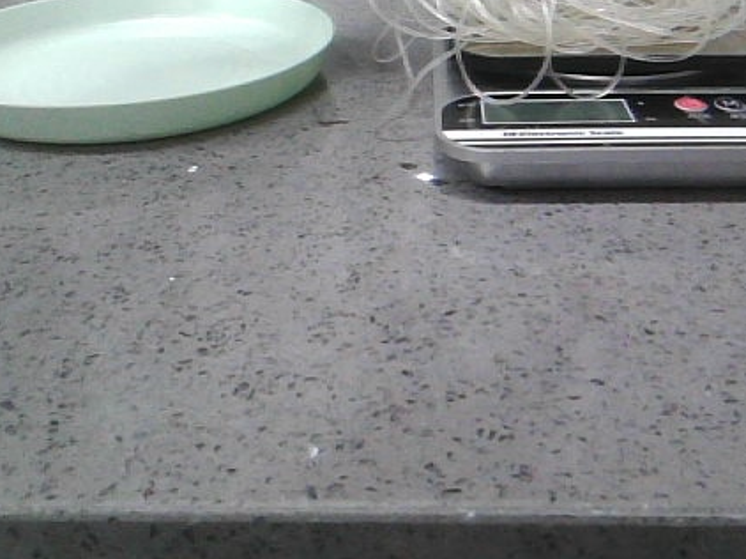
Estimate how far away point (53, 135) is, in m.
0.330
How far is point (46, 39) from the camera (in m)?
0.459
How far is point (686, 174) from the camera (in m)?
0.296
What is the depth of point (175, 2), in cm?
48.8
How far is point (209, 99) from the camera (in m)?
0.338
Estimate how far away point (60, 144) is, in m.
0.333
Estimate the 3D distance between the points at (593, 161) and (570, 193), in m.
0.019
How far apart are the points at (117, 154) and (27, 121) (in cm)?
3.4
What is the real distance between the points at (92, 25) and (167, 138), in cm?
17.3
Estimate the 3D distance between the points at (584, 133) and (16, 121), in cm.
21.1
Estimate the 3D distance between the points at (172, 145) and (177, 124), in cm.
0.9
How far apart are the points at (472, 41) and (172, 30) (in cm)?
21.7
